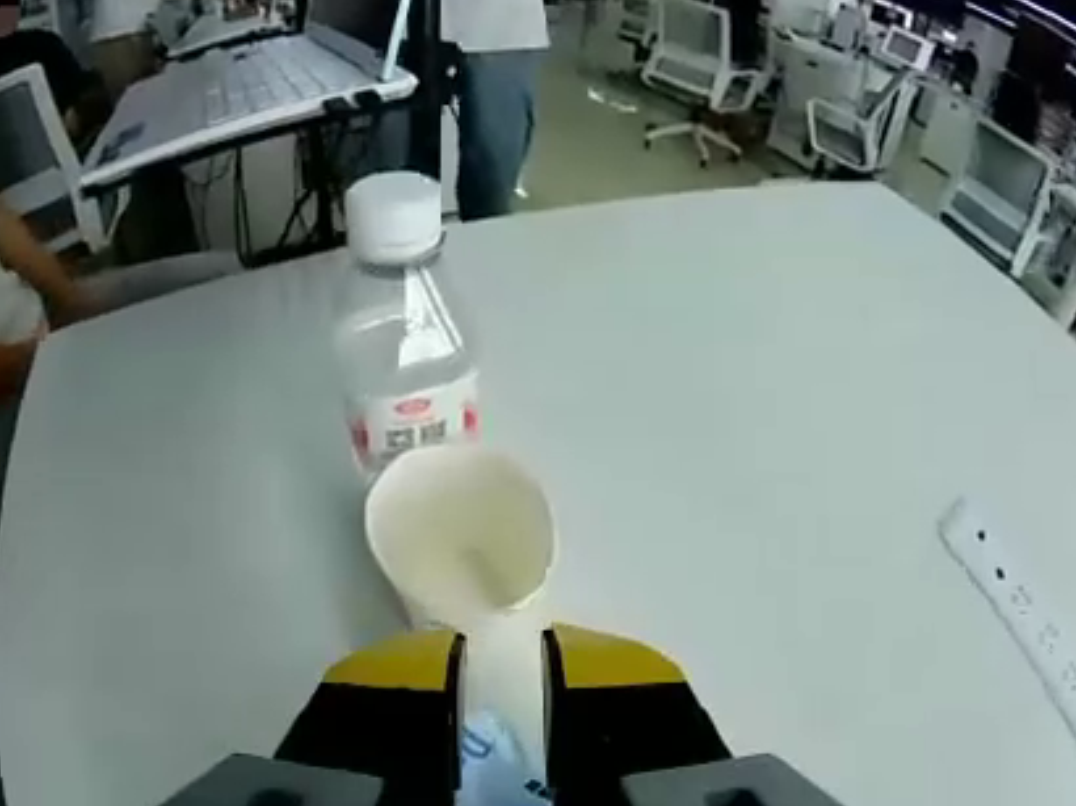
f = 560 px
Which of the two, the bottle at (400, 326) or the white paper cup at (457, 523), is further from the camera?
It would be the white paper cup.
